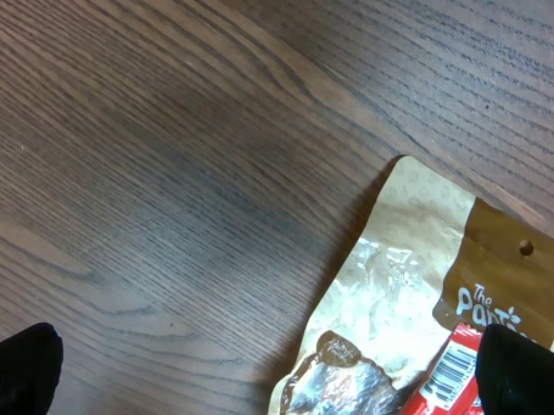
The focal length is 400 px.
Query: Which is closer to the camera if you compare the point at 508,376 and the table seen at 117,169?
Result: the point at 508,376
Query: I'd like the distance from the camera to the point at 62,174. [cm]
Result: 20.8 centimetres
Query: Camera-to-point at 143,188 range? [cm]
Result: 20.7 centimetres
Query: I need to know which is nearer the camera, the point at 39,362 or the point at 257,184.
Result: the point at 39,362
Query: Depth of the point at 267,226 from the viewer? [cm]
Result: 20.9 centimetres
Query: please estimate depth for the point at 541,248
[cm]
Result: 19.8 centimetres
